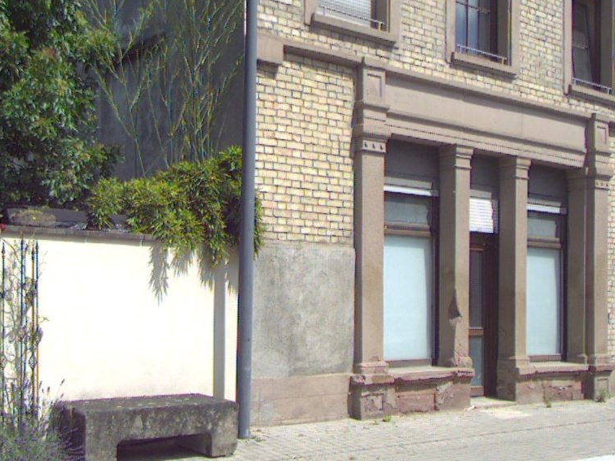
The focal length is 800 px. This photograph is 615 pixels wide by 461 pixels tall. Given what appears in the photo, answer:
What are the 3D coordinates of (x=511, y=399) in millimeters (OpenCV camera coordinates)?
(2595, 2118, 11000)

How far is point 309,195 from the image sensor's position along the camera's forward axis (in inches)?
351

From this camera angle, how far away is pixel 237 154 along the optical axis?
7959 millimetres

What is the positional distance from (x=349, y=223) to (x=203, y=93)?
2.18 meters

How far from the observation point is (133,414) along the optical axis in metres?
6.30

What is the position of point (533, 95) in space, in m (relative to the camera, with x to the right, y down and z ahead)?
(2.97, -1.74, 11.79)

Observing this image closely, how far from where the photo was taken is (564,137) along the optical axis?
40.5ft

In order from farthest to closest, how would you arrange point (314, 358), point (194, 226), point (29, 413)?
point (314, 358) → point (194, 226) → point (29, 413)

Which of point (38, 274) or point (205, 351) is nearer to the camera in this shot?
point (38, 274)

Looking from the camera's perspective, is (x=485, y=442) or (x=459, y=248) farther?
(x=459, y=248)

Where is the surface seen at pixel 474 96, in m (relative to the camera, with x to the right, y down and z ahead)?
(2.08, -1.64, 11.10)

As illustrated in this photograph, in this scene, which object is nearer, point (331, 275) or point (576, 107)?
point (331, 275)

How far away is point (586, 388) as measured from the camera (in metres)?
12.3

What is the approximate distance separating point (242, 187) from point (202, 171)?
0.47 meters

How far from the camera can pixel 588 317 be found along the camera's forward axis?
12.5 meters

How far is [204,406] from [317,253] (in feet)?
8.56

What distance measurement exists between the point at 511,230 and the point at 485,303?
1.00m

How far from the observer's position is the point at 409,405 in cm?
991

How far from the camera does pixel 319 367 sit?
351 inches

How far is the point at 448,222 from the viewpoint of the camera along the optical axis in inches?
417

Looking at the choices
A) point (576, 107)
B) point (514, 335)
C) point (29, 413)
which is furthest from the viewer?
point (576, 107)

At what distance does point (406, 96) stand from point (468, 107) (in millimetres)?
1196

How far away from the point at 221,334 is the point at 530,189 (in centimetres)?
604
